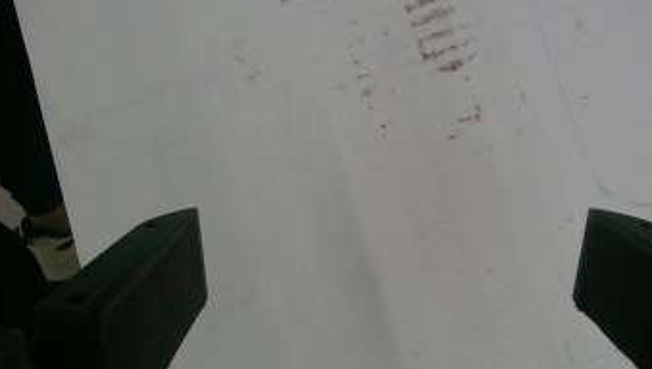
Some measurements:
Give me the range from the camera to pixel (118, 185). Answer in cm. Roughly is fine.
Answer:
25 cm
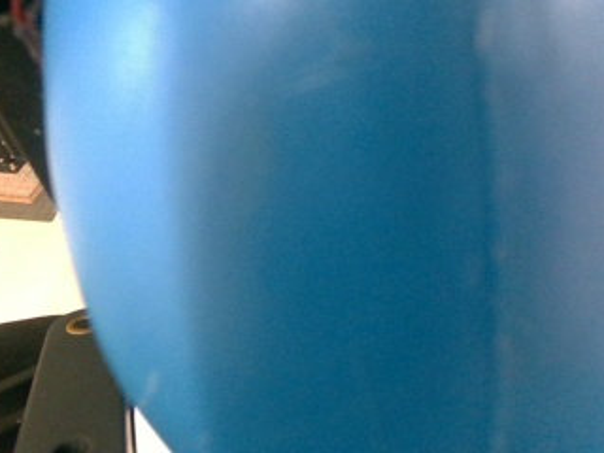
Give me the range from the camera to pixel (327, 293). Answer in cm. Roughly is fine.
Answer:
5 cm
